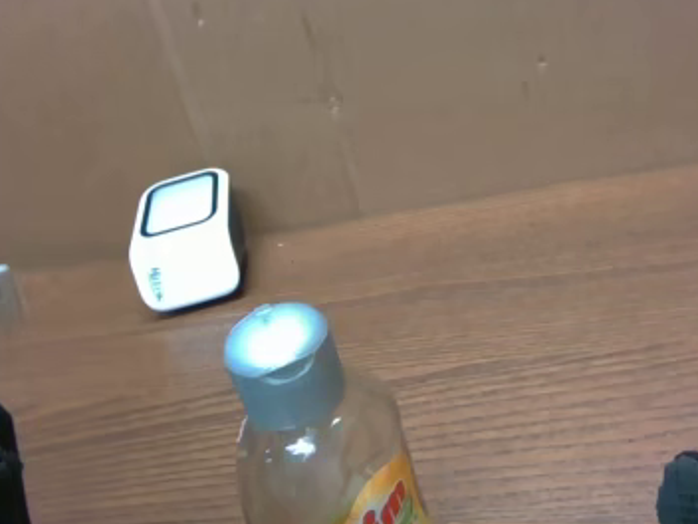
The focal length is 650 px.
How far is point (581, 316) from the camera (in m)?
0.417
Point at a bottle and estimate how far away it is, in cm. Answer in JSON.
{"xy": [330, 493], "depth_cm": 18.6}
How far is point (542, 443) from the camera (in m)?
0.332
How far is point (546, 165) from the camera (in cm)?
59.1
